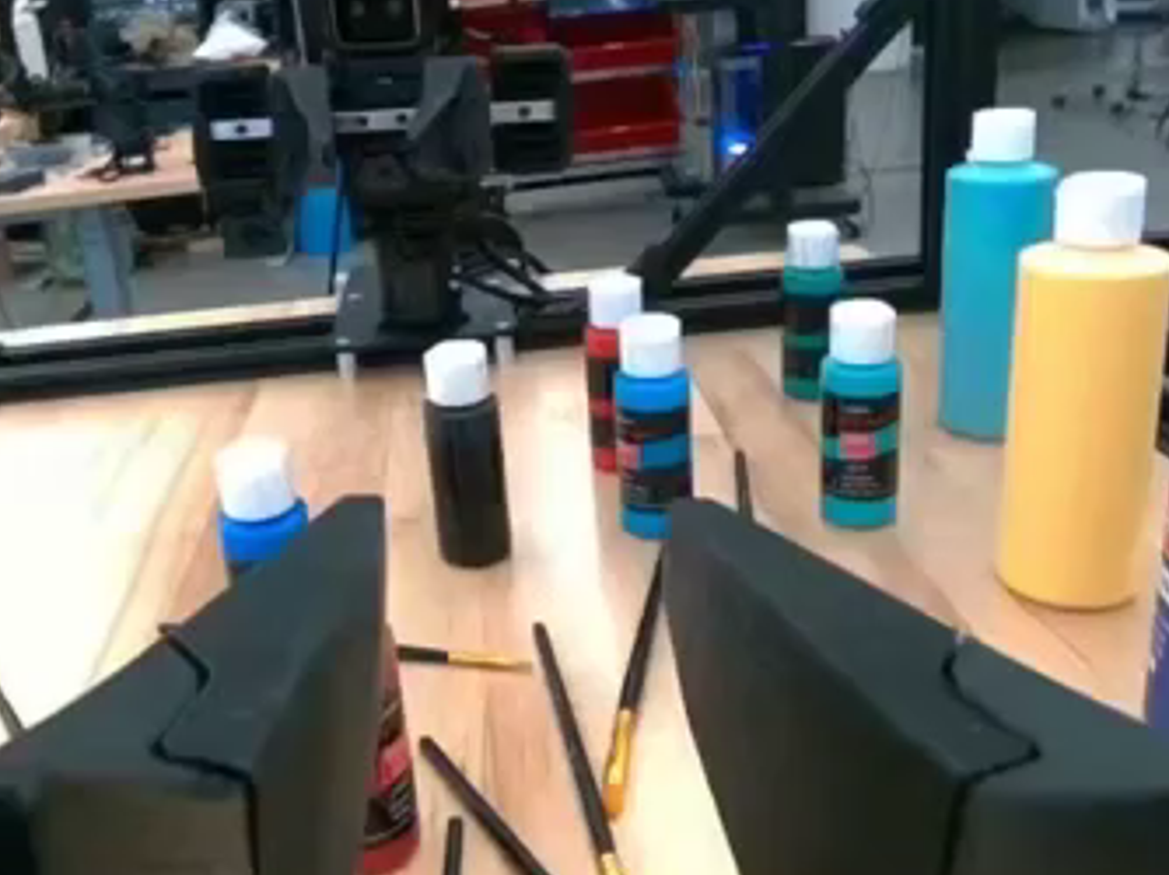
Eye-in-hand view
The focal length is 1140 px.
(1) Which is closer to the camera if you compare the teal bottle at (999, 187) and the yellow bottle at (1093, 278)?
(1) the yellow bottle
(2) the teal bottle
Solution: 1
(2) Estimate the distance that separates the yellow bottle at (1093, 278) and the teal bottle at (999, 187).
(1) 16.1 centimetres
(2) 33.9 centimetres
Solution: 1
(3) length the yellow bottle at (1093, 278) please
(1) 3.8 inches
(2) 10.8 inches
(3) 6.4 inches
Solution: 3
